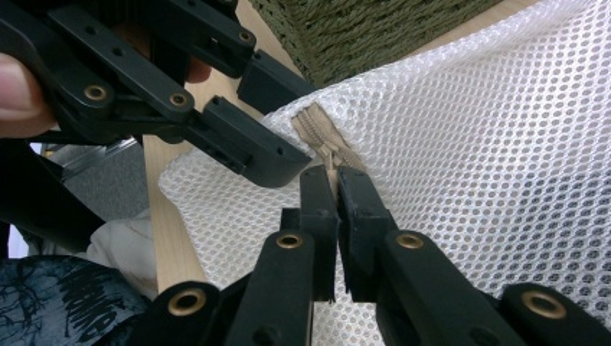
> The point at x=26, y=312 or the point at x=45, y=65: which one is farther away from the camera?
the point at x=26, y=312
> In this picture, how far from the camera is the point at x=509, y=81?
13.9 cm
> Depth to the point at x=378, y=209, please.
7.4 cm
> distance from camera to the point at x=213, y=82?
27.7 cm
> From the camera's point of view, is the point at x=362, y=140 or the point at x=395, y=42 farther away?
the point at x=395, y=42
> how far is the point at x=45, y=65 from the point at x=213, y=82 in real life
18.4 cm
> Measure the point at x=509, y=81 to the point at x=362, y=140, straight line.
8.4 cm
